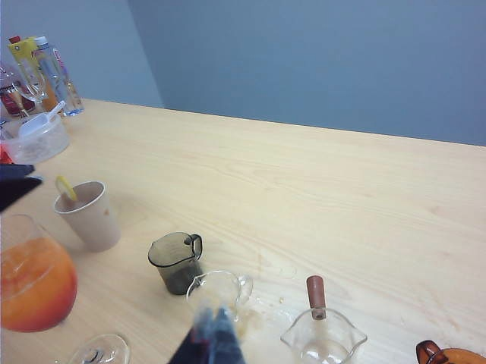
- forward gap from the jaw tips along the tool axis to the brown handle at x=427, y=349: 0.117 m
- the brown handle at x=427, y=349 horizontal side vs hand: Right
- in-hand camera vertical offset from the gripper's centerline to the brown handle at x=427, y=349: 0.194 m down
